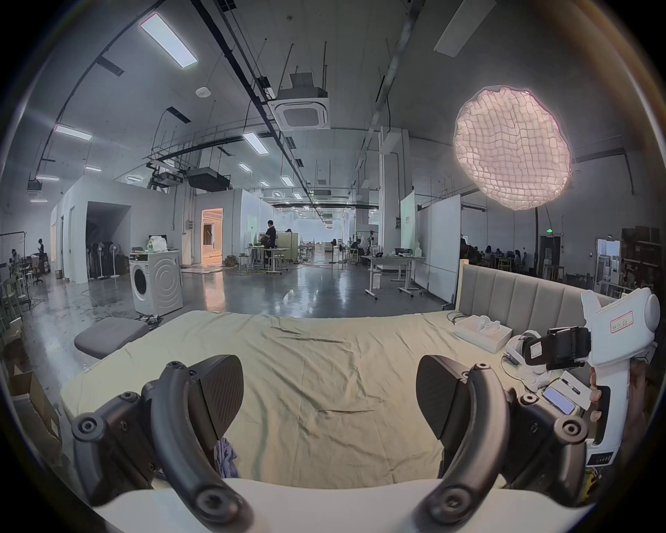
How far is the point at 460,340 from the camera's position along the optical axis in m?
0.82

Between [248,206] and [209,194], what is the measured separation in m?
1.78

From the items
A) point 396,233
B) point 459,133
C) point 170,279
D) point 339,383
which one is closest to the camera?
point 339,383

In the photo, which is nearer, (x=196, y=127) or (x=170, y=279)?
(x=170, y=279)

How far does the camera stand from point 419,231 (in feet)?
13.74

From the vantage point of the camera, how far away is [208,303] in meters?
2.74

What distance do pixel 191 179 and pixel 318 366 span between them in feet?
24.28

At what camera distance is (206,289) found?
350.9 centimetres

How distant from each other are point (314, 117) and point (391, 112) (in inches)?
131.09

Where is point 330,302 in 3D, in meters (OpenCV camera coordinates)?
(-0.053, 0.567, 3.191)

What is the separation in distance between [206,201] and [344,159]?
5707 millimetres

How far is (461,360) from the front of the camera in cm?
65.9

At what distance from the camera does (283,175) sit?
274.75 inches

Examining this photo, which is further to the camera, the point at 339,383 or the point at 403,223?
the point at 403,223

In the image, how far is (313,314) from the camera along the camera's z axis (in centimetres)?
259.8

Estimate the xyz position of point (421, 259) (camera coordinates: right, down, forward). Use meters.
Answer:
(1.751, -0.166, 3.680)

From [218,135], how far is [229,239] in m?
3.71

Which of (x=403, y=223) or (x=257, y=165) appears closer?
(x=403, y=223)

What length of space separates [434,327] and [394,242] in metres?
5.34

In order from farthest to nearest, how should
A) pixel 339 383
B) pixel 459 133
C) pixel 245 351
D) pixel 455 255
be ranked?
pixel 455 255
pixel 459 133
pixel 245 351
pixel 339 383

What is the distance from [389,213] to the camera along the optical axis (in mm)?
6020

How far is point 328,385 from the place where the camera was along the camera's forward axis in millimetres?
578

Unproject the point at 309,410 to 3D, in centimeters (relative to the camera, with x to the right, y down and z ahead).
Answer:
(-6.6, 40.2, 45.8)
